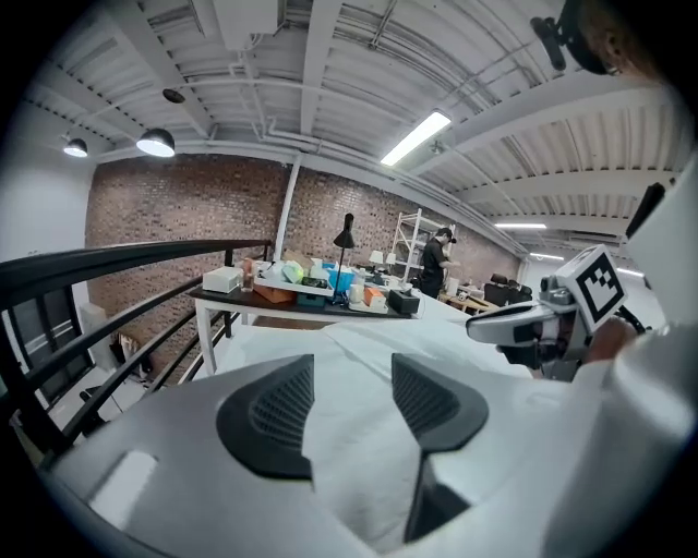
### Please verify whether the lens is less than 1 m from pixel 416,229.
Nope.

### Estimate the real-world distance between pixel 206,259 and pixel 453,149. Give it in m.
4.07

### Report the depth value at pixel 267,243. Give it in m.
2.44

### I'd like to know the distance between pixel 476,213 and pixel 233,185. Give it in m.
4.99

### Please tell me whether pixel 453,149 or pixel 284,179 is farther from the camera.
pixel 284,179

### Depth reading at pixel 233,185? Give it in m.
2.26

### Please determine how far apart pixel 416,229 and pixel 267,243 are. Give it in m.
2.44

